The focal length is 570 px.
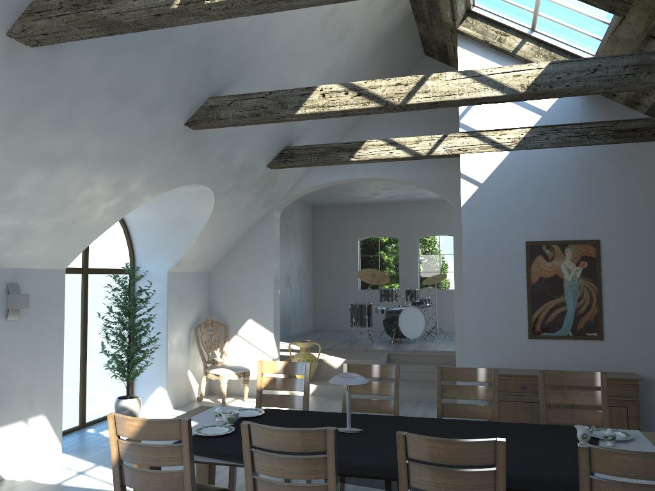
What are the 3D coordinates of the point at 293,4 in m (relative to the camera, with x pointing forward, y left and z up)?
(2.91, 0.18, 1.24)

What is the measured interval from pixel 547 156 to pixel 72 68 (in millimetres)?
4713

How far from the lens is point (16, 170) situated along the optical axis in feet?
13.5

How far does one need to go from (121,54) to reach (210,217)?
10.7ft

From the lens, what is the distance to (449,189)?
25.1 feet

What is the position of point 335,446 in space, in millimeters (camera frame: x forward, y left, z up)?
(2599, -37, -922)

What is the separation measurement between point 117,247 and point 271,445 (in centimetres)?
529

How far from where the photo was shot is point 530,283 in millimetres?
6096

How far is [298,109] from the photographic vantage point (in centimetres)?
485

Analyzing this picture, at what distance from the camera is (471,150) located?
251 inches

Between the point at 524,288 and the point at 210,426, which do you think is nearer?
the point at 210,426

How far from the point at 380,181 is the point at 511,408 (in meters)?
5.36

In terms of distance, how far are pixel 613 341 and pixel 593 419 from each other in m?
2.10

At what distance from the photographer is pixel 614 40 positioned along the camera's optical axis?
4.81 metres

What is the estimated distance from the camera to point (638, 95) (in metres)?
5.56

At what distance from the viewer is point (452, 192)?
25.1 feet

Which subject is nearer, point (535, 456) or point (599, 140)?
point (535, 456)

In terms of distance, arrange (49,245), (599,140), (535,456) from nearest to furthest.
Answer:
(535,456) → (49,245) → (599,140)

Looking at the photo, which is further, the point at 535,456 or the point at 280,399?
the point at 280,399

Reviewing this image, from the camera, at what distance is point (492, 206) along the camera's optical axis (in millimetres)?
6259

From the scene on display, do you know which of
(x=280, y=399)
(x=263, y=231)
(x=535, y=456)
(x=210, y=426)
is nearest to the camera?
(x=535, y=456)

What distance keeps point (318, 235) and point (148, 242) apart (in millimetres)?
6444

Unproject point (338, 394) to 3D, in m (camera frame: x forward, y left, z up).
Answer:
(8.17, -0.16, -2.15)
